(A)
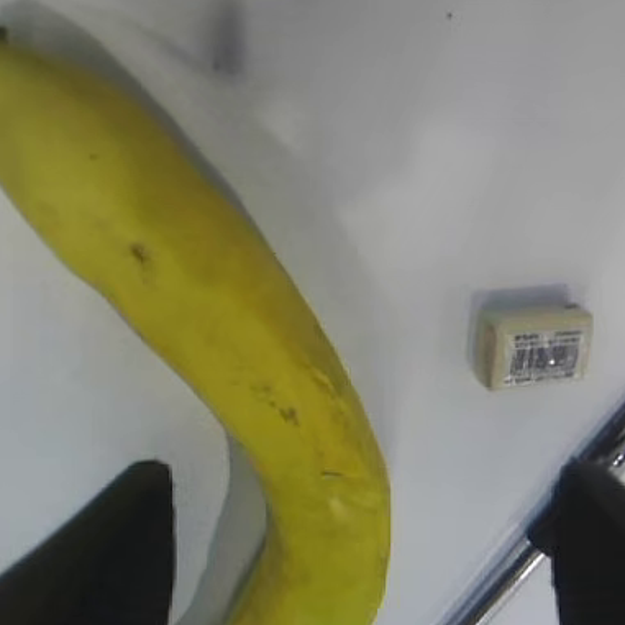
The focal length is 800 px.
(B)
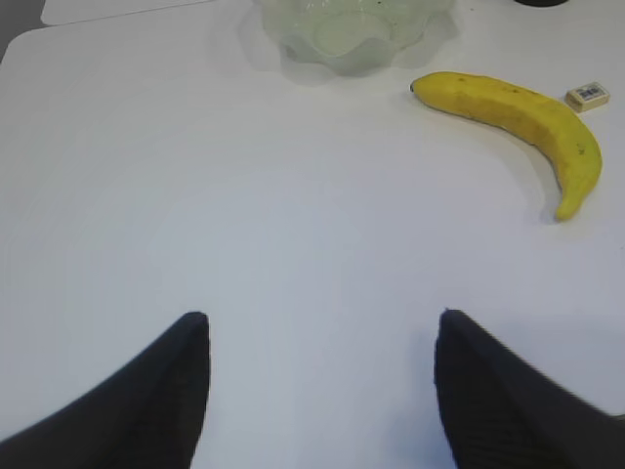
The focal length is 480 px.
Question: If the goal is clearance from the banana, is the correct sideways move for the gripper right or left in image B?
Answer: left

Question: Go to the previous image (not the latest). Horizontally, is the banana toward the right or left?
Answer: left

